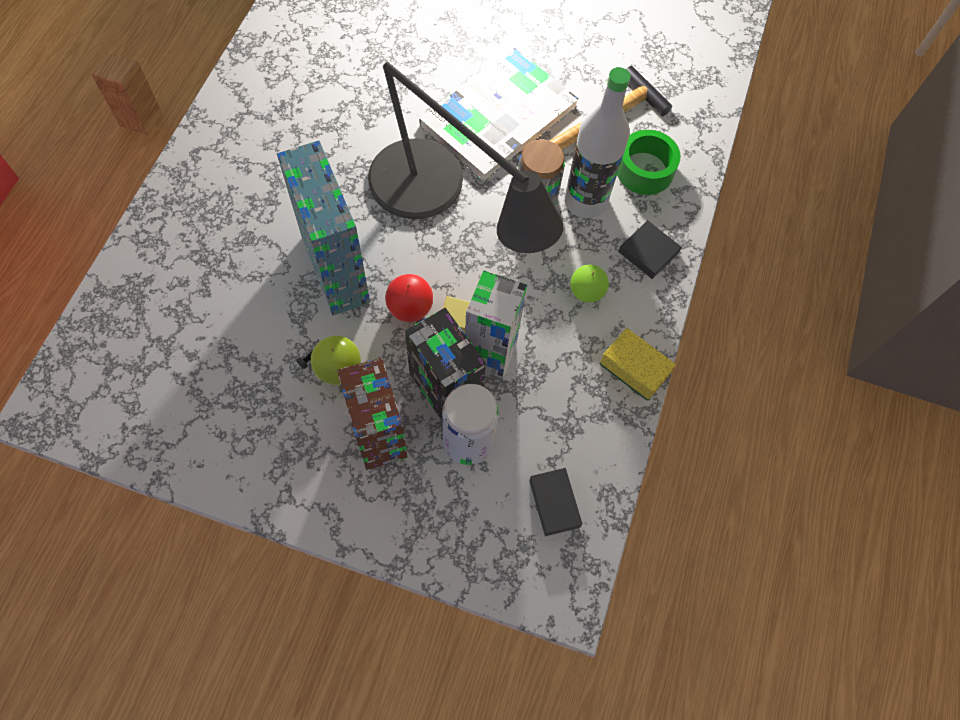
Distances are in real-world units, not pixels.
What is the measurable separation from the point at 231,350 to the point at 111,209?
1247mm

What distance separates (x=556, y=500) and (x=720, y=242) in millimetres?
1372

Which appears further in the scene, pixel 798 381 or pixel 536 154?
pixel 798 381

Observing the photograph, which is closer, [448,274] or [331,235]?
[331,235]

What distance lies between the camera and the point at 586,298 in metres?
1.310

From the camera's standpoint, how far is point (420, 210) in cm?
138.2

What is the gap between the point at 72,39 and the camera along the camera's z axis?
2518mm

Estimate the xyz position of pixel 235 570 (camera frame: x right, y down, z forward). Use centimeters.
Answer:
(-56.7, 48.8, 191.2)

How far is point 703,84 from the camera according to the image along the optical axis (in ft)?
5.038

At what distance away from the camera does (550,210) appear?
1121 millimetres

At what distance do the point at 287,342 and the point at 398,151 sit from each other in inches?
15.47

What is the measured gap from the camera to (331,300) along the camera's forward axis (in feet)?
4.174

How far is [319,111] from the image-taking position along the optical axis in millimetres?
1478

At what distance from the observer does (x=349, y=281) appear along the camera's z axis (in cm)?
124.4

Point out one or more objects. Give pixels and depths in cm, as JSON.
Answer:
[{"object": "jar", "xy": [469, 424], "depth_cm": 109.7}, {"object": "box", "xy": [373, 413], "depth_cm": 109.7}]

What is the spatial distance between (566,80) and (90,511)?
1.457 m

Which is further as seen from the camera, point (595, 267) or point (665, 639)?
point (665, 639)

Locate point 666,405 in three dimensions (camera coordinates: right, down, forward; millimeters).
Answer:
(478, 117, 2115)
